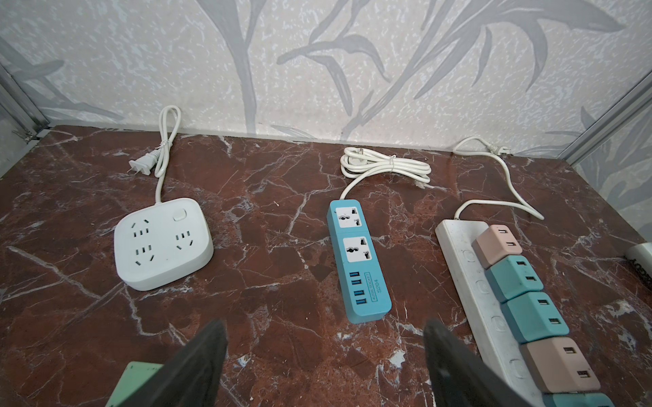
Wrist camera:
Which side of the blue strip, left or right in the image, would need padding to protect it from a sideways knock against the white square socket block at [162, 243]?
left
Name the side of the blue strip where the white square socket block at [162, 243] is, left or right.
left
